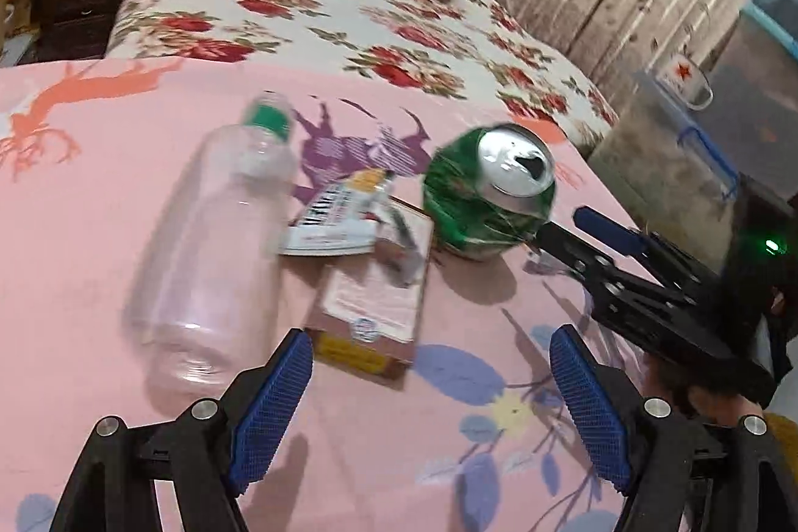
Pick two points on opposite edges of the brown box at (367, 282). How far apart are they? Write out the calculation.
True size ~ 5.7 cm
Endpoints: (325, 270), (423, 298)
Apparent size = sqrt((423 - 325)**2 + (298 - 270)**2) = 102 px
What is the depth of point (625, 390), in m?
0.080
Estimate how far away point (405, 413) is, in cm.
18.9
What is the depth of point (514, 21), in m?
1.408
